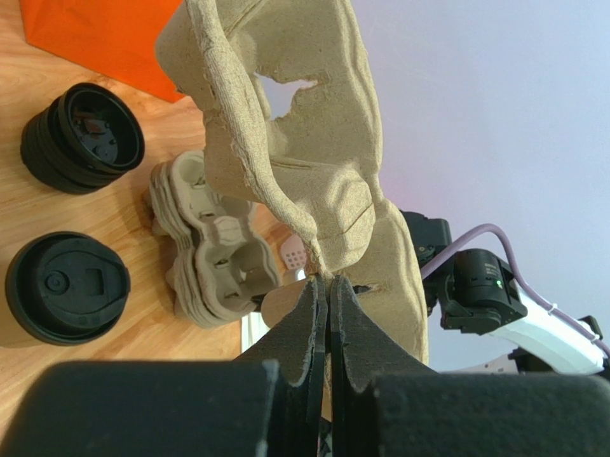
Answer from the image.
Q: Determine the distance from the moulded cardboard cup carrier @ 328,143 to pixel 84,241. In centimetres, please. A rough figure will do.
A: 25 cm
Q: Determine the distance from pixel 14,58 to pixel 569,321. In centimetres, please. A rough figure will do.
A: 69 cm
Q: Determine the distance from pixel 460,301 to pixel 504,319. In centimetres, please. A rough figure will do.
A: 5 cm
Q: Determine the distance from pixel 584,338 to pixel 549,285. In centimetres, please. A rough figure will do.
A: 38 cm
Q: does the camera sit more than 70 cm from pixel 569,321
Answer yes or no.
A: no
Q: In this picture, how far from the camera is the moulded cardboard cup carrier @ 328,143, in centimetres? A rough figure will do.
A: 17 cm
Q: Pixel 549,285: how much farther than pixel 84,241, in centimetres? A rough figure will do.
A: 48 cm
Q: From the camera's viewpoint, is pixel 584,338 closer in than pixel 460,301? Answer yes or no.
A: no
